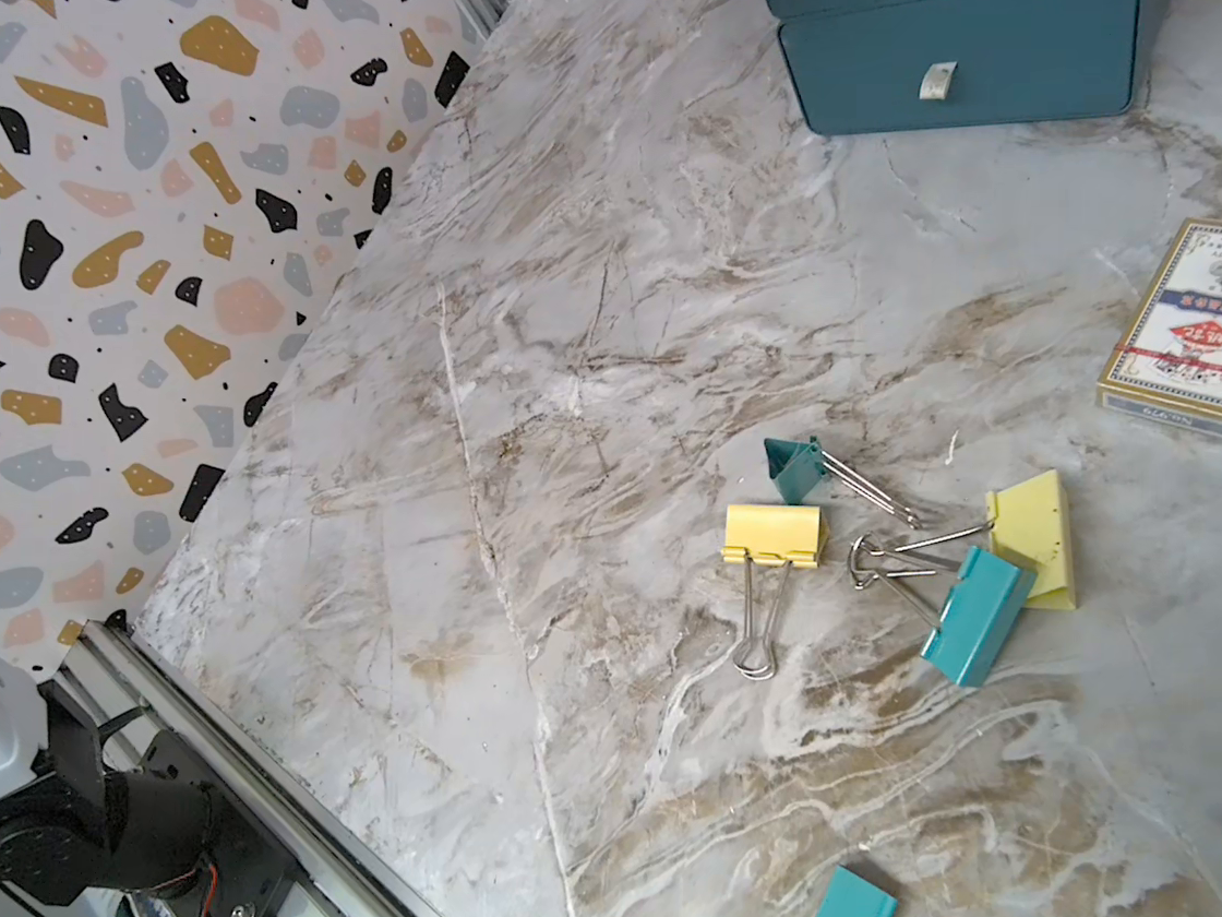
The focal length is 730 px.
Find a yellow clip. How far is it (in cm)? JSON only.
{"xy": [1027, 512], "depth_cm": 31.2}
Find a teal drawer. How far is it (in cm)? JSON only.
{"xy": [1042, 43], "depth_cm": 36.3}
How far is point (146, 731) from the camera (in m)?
0.578
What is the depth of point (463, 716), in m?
0.434
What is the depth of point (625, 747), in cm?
37.7
